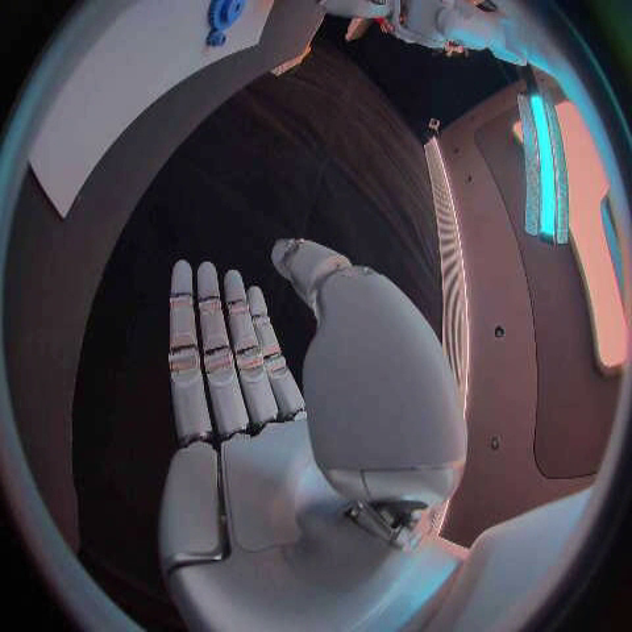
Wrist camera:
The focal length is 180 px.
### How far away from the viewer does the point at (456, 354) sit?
Around 1.189 metres

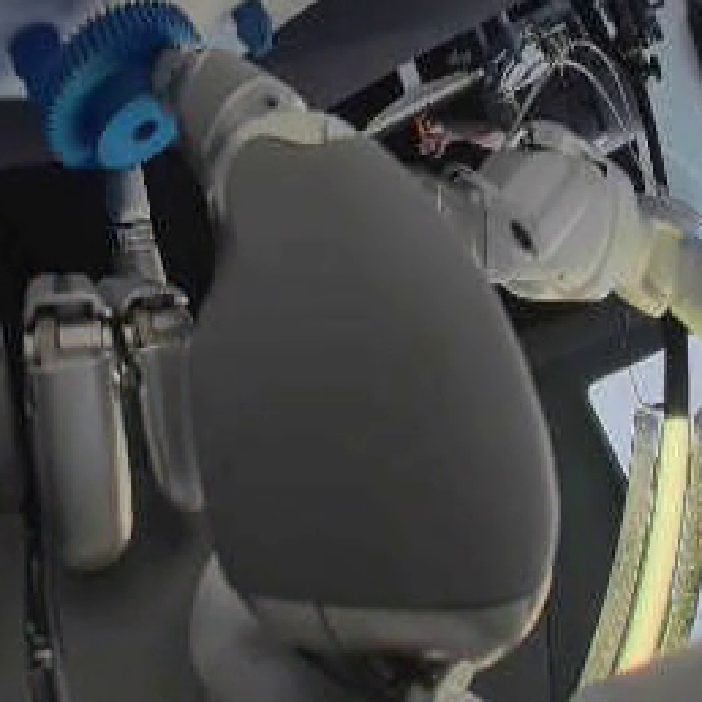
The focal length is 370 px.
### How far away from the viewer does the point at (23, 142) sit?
Around 0.149 metres

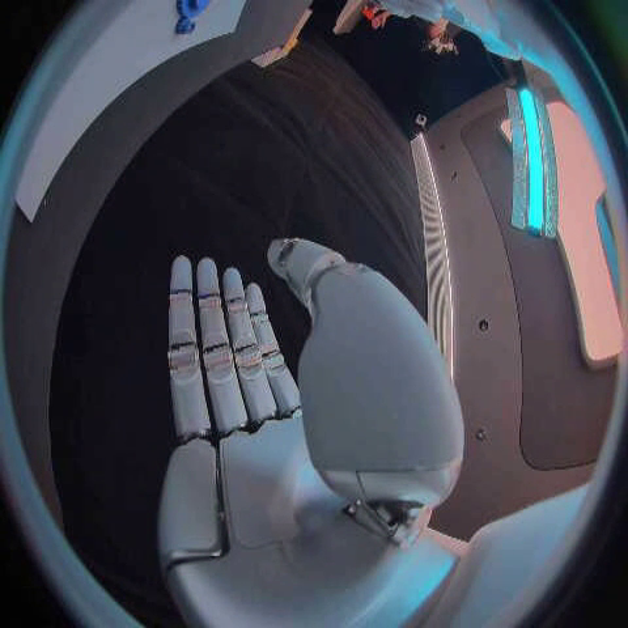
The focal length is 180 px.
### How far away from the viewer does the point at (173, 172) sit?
Around 0.458 metres

